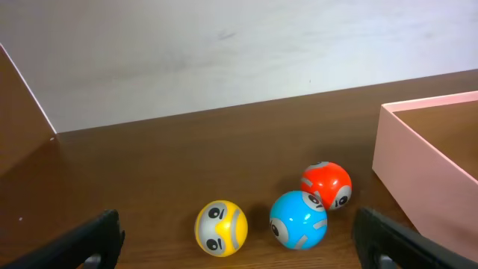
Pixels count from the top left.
Please work out how wide the blue ball near (297, 220) is. In centimetres, please. No need to be exact. -> Just about 6cm.
Of the blue ball near (297, 220) and the orange ball near (326, 180), which is a longer way from the camera? -> The orange ball is farther.
Tell me the distance between the orange ball near (326, 180) and the blue ball near (297, 220). In centimetres, please. No need to be exact. -> Estimated: 7cm.
